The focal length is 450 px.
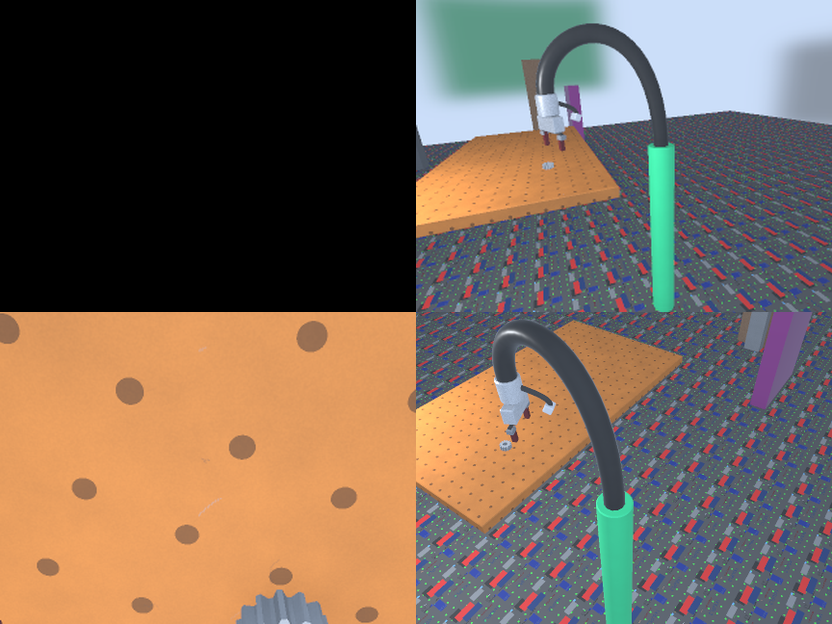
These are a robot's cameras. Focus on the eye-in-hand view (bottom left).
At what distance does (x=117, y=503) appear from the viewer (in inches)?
5.68

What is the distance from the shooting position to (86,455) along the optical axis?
5.37 inches

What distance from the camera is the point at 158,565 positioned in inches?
6.14

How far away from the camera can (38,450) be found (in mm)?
136

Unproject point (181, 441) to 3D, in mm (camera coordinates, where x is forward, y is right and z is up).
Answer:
(133, -8, 8)

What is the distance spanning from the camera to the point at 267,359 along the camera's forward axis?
12.1 centimetres

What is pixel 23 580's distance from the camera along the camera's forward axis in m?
0.161

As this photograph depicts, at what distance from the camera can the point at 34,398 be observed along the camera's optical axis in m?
0.128

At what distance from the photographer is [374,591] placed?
15.9 cm

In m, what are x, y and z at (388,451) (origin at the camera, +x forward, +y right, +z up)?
(0.133, 0.053, 0.005)

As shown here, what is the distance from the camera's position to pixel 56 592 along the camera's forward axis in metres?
0.163
